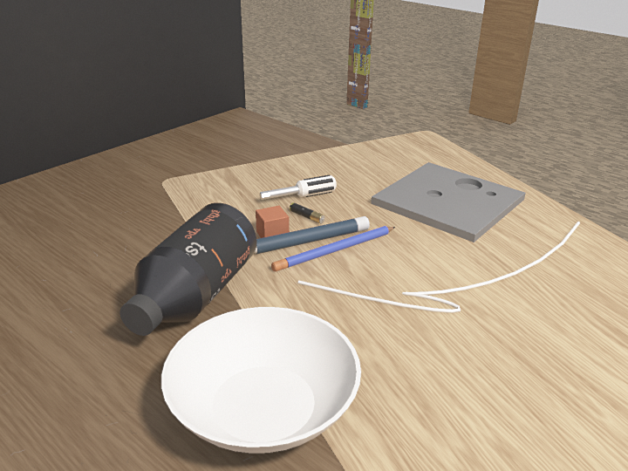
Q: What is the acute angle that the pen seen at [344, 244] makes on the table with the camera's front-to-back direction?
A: about 58 deg
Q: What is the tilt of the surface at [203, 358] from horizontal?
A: about 50 deg
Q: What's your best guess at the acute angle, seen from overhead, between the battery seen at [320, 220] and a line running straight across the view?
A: about 40 deg
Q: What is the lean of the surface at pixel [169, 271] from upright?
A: about 49 deg
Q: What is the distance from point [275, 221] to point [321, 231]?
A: about 1.9 inches
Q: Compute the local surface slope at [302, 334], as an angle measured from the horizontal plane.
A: about 56 deg
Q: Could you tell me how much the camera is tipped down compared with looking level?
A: about 31 deg
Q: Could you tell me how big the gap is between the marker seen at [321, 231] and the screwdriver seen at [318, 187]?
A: about 3.0 inches
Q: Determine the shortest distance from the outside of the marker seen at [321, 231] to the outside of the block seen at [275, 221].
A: about 0.2 inches
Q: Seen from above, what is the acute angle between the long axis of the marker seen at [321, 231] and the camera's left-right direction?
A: about 24 deg
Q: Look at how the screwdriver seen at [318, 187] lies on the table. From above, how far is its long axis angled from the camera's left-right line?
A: about 23 deg
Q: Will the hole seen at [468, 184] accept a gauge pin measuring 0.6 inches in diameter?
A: yes
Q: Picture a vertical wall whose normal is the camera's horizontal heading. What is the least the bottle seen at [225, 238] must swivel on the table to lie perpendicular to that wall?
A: about 22 deg
